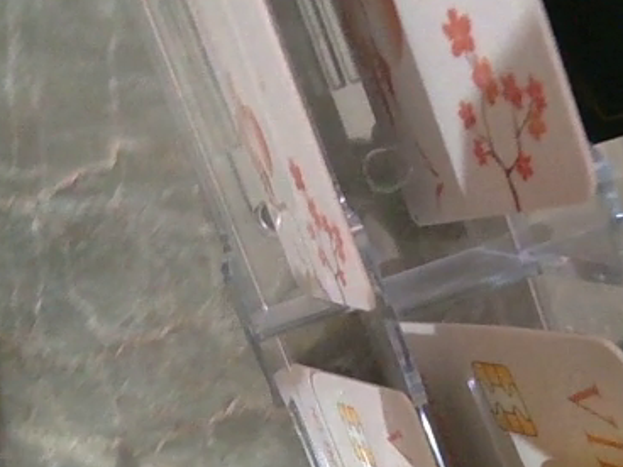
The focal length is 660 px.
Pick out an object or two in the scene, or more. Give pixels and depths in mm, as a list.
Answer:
- credit cards (593, 422): 71 mm

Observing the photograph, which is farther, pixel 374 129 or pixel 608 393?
pixel 374 129

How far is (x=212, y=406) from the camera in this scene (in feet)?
0.472

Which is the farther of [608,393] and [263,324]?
[263,324]

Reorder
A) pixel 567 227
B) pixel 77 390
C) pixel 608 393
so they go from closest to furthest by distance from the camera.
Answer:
1. pixel 608 393
2. pixel 567 227
3. pixel 77 390

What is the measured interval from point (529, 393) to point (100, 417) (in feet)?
0.334

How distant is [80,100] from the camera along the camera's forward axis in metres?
0.142

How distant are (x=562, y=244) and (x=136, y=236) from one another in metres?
0.088

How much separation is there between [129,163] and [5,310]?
0.140 feet

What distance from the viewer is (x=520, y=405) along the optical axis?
0.083 m

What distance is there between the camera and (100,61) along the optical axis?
0.141 meters

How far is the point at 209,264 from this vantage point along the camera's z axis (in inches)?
5.56

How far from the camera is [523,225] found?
129mm

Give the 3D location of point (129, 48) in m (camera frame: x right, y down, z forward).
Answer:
(-0.036, -0.037, 0.140)

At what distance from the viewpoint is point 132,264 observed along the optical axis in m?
0.144

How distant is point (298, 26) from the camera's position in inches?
5.26

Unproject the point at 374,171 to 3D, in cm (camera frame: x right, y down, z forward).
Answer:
(1.3, -1.2, 13.3)

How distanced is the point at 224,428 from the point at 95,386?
3.0cm
